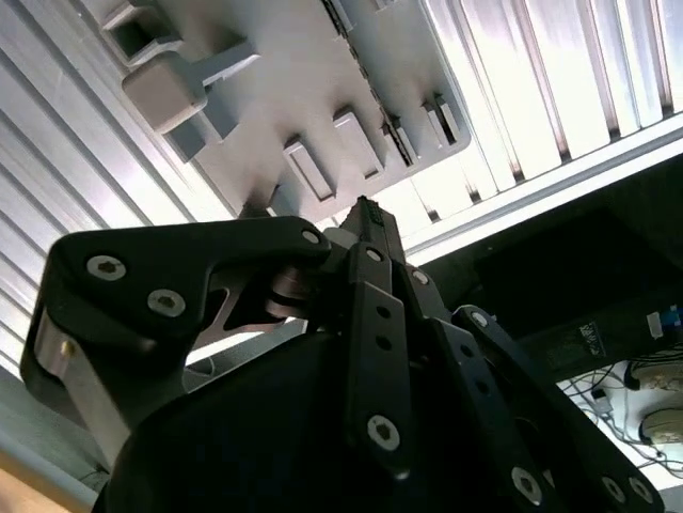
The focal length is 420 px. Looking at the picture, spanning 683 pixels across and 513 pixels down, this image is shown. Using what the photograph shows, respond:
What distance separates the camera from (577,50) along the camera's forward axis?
1.012 ft

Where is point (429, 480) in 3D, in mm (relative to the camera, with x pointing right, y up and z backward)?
(15, -37, -69)

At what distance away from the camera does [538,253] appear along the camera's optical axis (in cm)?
126.2

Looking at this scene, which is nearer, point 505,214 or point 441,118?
point 441,118

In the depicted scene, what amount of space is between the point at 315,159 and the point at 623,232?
3.693 ft

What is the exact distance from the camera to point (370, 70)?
31.6cm

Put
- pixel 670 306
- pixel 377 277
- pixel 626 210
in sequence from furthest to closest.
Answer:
pixel 626 210 → pixel 670 306 → pixel 377 277

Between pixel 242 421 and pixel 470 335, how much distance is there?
0.062 metres

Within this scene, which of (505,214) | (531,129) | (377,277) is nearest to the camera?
(377,277)

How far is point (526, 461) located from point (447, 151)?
30.3 cm

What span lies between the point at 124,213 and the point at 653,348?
125.9 centimetres

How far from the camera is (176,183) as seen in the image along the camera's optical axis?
1.236 ft

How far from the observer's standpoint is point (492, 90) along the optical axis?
325 mm

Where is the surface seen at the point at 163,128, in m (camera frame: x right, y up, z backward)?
(-0.087, 0.061, -0.207)

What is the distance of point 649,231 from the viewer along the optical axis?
1.294 m

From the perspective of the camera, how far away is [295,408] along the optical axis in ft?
0.234

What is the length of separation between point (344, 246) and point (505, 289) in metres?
1.213

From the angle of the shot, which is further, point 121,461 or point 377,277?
point 377,277

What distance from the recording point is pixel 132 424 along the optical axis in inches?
2.55

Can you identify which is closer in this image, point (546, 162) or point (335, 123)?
point (335, 123)

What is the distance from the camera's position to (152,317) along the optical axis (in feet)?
0.235

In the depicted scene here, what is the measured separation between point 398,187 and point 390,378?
308mm

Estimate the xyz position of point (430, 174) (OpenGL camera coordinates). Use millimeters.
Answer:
(78, 67, -364)
